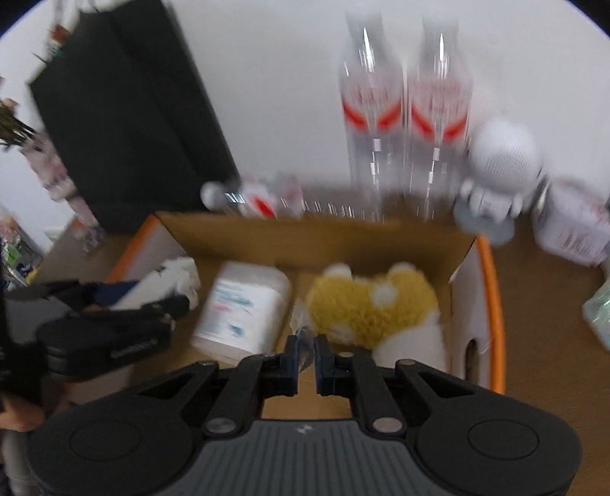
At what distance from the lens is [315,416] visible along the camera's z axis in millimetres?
205

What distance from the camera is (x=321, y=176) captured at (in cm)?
36.9

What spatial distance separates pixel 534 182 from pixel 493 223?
0.077 metres

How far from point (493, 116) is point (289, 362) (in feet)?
0.966

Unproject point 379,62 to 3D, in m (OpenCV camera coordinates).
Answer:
(0.065, -0.190, 0.194)

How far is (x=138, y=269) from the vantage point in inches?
10.39

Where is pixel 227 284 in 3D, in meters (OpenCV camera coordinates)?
(-0.070, 0.008, 0.240)

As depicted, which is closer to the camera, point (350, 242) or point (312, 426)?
point (312, 426)

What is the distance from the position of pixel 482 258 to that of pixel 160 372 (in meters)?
0.307

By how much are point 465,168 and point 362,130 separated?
0.114 metres

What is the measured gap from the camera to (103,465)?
0.034 metres

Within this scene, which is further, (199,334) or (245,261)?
(245,261)

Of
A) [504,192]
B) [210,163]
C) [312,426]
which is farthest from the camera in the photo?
[210,163]

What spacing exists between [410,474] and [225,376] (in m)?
0.063

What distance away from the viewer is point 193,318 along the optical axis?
0.275 metres

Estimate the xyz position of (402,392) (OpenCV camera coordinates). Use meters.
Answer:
(0.030, 0.037, 0.080)

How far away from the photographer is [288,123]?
0.314 meters

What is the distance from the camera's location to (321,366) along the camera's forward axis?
3.89 inches

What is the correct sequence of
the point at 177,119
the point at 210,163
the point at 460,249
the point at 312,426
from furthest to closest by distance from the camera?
the point at 210,163 > the point at 177,119 > the point at 460,249 > the point at 312,426

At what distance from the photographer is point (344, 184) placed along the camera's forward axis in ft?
1.166

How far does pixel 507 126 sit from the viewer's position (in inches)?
7.49

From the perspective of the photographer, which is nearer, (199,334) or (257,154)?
(199,334)

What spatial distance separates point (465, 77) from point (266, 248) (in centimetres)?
25.2
